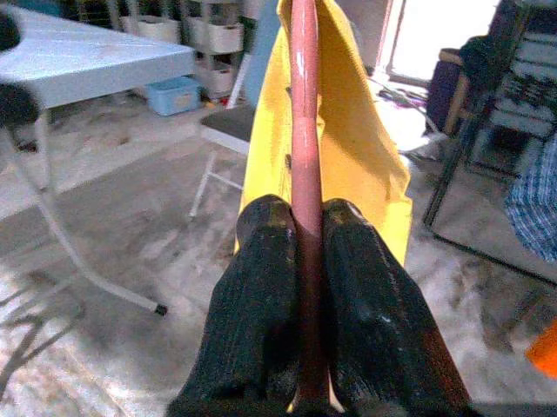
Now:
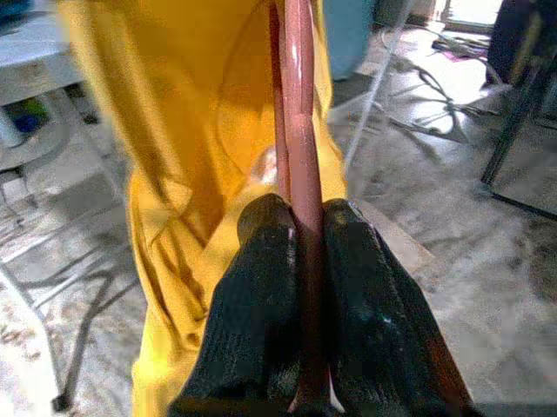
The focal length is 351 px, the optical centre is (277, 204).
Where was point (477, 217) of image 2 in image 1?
[420, 256]
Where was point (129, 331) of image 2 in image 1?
[56, 385]
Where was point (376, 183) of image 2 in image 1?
hidden
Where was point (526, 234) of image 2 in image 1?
[463, 272]
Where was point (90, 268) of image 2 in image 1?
[15, 312]
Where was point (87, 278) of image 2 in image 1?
[11, 324]
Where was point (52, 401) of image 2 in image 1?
out of view
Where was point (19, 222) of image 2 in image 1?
out of view
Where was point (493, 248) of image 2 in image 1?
[436, 286]
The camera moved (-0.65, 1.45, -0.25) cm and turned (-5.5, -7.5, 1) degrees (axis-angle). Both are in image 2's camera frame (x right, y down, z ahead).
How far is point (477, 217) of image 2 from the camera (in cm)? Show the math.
Same point in image 1: (420, 256)
Lens distortion: small
Corrected for the turn = (420, 256) rotated by (5.5, 7.5, -1) degrees = (476, 221)
Parallax in y = 221 - 217 = 4 px, too small to triangulate
Depth by eye ≈ 112.8 cm
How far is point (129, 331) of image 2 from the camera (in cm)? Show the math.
Same point in image 1: (56, 385)
Lens distortion: small
Corrected for the turn = (56, 385) rotated by (5.5, 7.5, -1) degrees = (126, 337)
Parallax in y = 337 - 331 = 6 px, too small to triangulate
Depth by eye ≈ 90.1 cm
